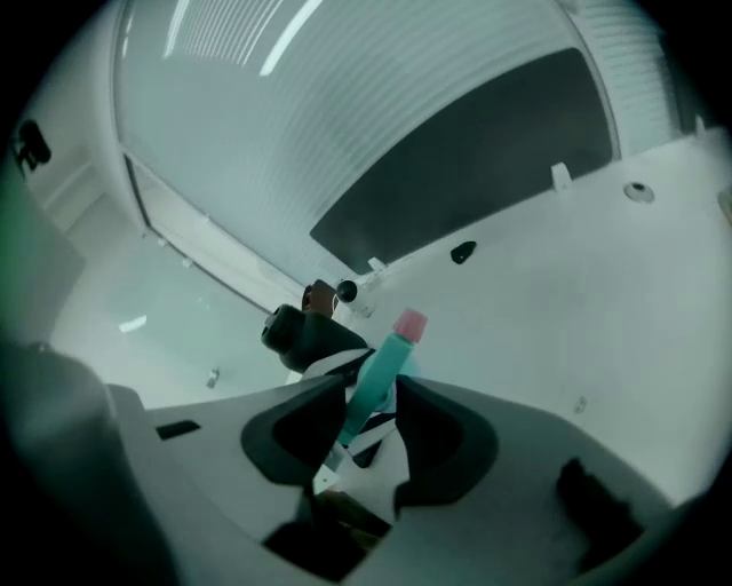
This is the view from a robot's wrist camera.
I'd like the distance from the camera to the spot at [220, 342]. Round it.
1.14 metres
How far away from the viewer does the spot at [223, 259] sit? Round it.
1.26 metres
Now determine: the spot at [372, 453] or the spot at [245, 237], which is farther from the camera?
the spot at [245, 237]
